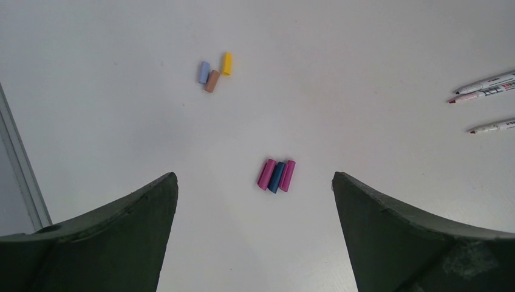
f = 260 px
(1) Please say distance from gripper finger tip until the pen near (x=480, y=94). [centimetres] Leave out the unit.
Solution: 36.3
